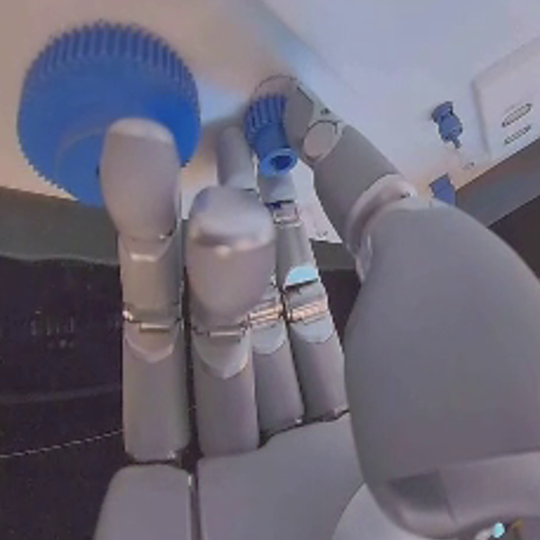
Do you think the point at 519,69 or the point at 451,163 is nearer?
the point at 519,69

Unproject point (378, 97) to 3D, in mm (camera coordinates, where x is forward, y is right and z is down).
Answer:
(129, 47, -63)

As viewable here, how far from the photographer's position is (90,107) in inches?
3.19

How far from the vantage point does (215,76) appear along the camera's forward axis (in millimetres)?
104

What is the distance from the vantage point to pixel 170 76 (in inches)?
3.39

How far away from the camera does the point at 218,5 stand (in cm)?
8.1

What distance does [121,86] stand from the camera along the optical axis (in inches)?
3.17

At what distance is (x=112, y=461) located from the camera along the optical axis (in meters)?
0.578

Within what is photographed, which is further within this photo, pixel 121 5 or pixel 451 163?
pixel 451 163

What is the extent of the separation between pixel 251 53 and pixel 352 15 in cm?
3.5

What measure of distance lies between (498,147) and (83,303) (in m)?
0.742

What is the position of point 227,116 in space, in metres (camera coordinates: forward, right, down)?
(0.123, -0.019, -0.048)

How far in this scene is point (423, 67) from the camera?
0.115 m

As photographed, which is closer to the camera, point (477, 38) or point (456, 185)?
point (477, 38)

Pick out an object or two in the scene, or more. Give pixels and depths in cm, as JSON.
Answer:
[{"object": "small blue pin", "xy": [270, 133], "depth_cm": 11.8}, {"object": "blue toothed gear", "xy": [107, 104], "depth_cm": 8.3}]

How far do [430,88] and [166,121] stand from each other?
0.121 m

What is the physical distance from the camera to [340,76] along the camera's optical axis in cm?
10.8

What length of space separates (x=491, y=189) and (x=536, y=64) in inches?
9.69
